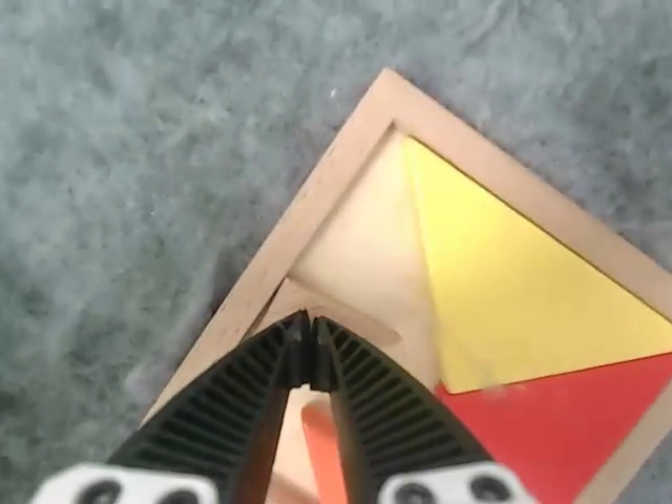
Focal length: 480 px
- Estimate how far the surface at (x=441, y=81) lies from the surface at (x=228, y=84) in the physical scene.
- 2.2 inches
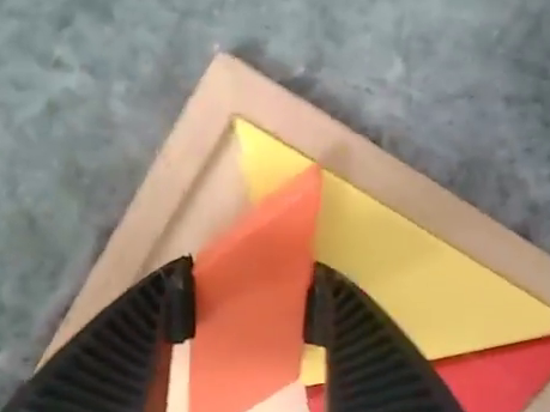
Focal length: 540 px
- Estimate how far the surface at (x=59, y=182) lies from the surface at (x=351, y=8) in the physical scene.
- 3.1 inches
